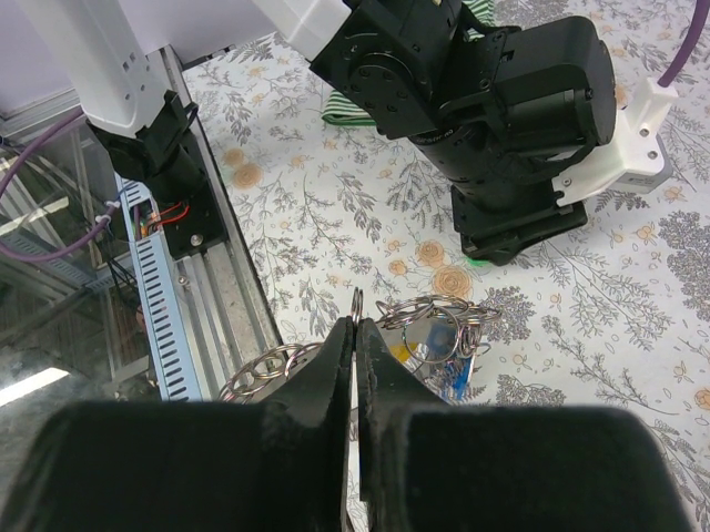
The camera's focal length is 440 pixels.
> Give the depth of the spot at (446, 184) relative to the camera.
Approximately 49.7 cm
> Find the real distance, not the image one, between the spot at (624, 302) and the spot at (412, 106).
Approximately 30.2 cm
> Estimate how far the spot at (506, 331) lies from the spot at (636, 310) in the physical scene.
Approximately 12.2 cm
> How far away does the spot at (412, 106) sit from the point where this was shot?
Approximately 24.6 cm
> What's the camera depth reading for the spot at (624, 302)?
Approximately 40.9 cm
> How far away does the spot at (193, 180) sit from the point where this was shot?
Approximately 51.9 cm
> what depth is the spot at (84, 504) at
Approximately 3.0 cm
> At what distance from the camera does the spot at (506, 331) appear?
Approximately 41.4 cm
